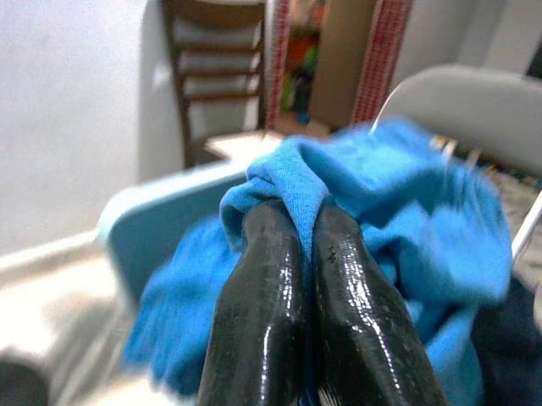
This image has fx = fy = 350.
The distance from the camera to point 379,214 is 11 cm.
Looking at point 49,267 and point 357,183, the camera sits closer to point 357,183.
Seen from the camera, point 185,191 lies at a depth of 38 cm.
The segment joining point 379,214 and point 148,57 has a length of 112 cm.
